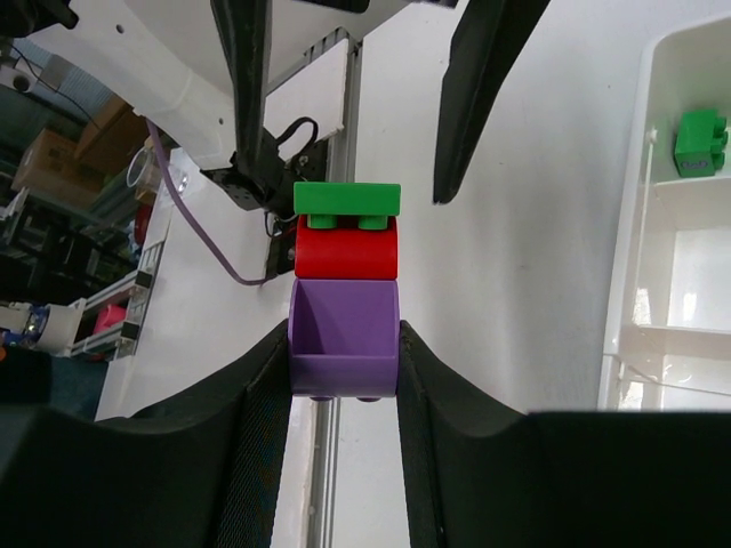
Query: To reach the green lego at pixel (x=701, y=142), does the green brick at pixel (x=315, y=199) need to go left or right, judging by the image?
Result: right
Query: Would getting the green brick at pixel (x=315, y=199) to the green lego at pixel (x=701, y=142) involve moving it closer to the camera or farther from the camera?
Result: farther
